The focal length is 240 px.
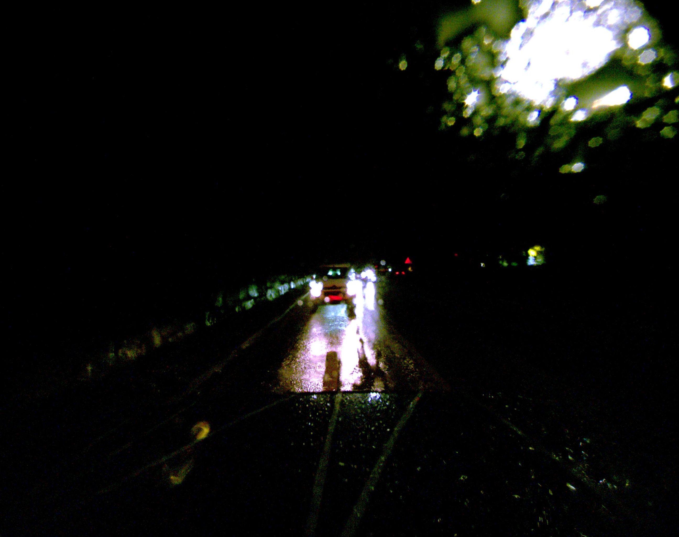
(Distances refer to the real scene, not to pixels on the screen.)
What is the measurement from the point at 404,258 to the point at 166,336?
89.0 ft

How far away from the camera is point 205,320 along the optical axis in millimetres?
5389

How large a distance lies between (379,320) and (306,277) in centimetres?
1583

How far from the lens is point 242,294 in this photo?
756 centimetres

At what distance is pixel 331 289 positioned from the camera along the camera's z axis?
902 cm

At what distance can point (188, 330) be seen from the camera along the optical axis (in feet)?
15.7

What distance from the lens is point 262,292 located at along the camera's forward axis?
931 centimetres

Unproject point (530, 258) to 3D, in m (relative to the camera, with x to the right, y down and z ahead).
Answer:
(54.52, -3.68, 68.61)

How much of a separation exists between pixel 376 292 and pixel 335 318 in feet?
26.4

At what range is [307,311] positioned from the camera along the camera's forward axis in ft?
30.9

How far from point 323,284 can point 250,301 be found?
283cm

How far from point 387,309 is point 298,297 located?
17.7 ft

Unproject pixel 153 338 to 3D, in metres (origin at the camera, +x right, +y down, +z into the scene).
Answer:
(-3.03, 1.08, 3.86)

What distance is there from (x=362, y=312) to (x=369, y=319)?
4.54 feet

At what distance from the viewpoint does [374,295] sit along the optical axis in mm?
14146

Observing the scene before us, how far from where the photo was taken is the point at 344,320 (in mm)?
7697

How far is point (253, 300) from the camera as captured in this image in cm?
859

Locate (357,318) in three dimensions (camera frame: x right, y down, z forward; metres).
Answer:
(0.56, 1.57, 7.90)
